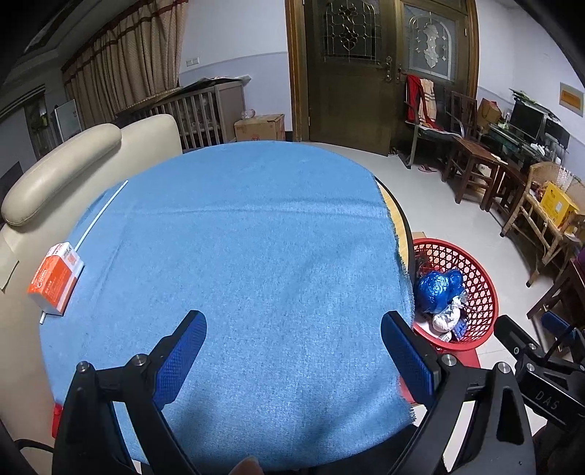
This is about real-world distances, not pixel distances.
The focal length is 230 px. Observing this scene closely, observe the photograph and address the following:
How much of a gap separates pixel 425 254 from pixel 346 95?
227.3 cm

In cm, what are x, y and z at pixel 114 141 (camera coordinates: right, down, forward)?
(-60.6, -37.5, 52.3)

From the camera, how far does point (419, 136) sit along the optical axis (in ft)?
5.38

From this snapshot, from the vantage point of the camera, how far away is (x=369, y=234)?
33.8cm

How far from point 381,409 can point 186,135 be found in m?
2.49

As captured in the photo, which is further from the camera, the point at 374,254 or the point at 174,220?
the point at 174,220

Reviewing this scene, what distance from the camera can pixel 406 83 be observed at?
167.4 cm

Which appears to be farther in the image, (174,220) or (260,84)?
(260,84)

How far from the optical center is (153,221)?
1.319ft

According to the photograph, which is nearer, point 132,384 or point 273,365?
point 132,384

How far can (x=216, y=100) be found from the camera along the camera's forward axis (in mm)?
1636

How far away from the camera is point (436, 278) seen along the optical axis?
322 millimetres

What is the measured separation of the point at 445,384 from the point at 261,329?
20.6 cm

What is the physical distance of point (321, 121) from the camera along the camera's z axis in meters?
2.28

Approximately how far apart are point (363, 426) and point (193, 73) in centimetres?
318.5

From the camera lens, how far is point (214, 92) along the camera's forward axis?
1580mm

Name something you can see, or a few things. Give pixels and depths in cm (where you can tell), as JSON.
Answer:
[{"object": "beige sofa", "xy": [61, 160]}, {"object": "thin white stick", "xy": [101, 212], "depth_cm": 46.2}, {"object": "blue cloth", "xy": [238, 255], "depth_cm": 31.9}, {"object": "orange-and-white box", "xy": [55, 277]}]

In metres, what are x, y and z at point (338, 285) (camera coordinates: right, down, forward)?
(0.059, 0.044, 0.272)
